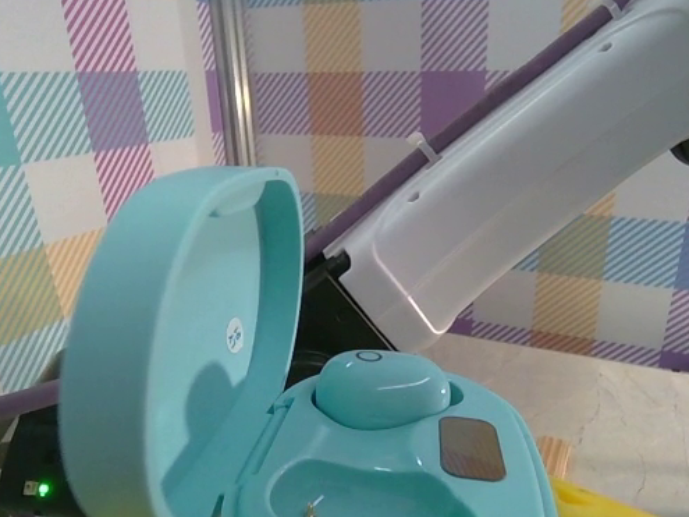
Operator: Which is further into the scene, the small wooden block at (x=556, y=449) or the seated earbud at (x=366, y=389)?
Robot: The small wooden block.
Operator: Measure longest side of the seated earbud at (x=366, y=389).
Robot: 2.1 cm.
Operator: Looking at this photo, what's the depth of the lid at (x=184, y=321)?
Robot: 7.1 cm.
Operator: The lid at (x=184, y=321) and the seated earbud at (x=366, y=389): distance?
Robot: 2.8 cm.
